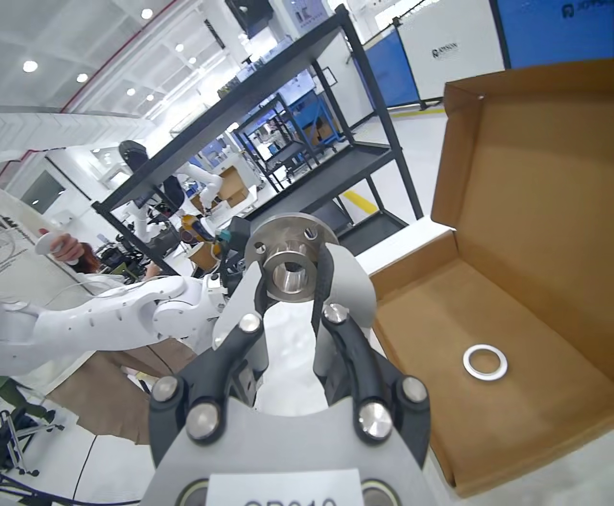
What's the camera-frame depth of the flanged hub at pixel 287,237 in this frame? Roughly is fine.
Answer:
Roughly 5 inches
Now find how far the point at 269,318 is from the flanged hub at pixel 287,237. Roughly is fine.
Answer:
Roughly 19 inches
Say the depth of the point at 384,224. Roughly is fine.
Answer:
Roughly 39 inches
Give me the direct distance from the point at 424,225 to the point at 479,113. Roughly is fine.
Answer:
Roughly 11 inches
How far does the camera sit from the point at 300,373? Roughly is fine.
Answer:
Roughly 17 inches
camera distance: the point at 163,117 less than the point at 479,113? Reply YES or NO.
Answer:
NO
